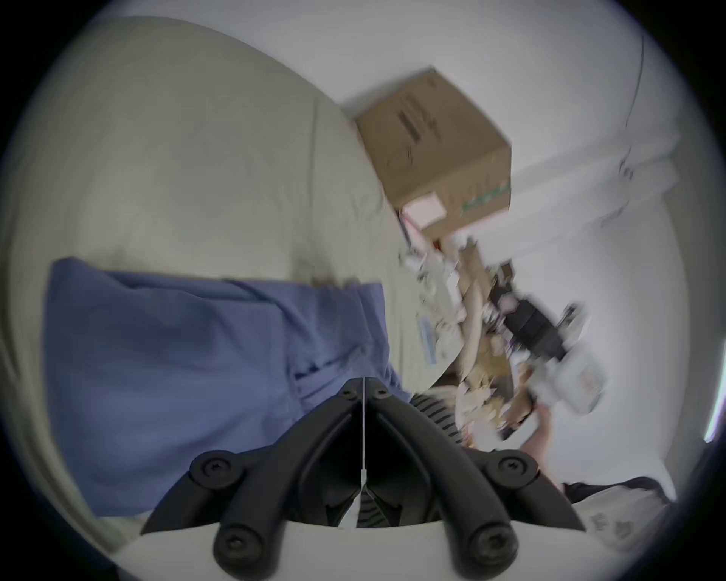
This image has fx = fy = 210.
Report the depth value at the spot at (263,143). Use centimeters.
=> 28.4 centimeters
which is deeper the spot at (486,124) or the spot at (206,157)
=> the spot at (486,124)
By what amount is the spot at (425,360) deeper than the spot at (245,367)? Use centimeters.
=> 36.9 centimeters
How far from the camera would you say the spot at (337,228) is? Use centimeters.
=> 38.6 centimeters
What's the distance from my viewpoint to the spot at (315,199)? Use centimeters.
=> 35.9 centimeters
